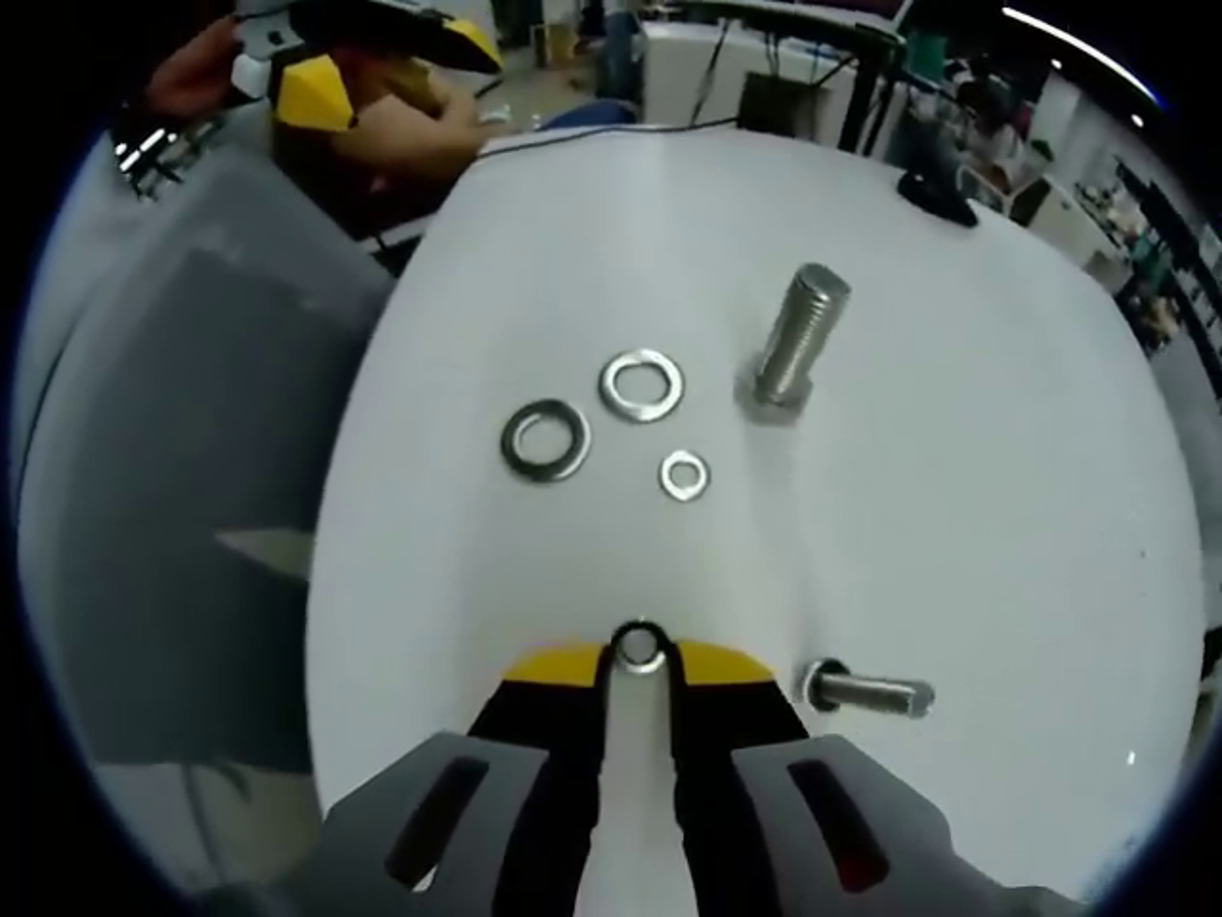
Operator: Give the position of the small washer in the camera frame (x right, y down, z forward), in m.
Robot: (0.005, 0.060, 0.126)
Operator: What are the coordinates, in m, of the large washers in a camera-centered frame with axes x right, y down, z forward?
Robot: (0.008, -0.034, 0.168)
